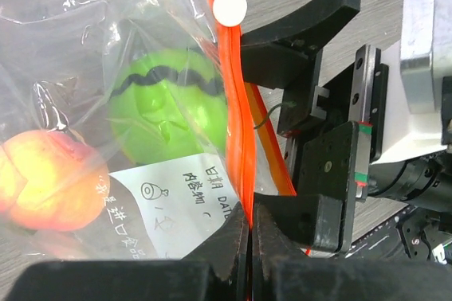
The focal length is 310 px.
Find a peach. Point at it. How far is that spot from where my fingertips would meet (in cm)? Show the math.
Where the fingertips would meet: pixel (249, 209), depth ≈ 14.9 cm
Peach: pixel (54, 180), depth ≈ 29.9 cm
Forward = object depth − fingertip depth = 29.9 − 14.9 = 15.0 cm
Right of the fingertips ≈ -19.0 cm
Down from the fingertips ≈ -1.0 cm
Distance = √(forward² + right² + down²) = √(15.0² + (-19.0)² + (-1.0)²) = 24.2 cm
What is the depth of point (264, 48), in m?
0.189
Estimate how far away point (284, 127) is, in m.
0.221
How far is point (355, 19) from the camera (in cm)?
40.1
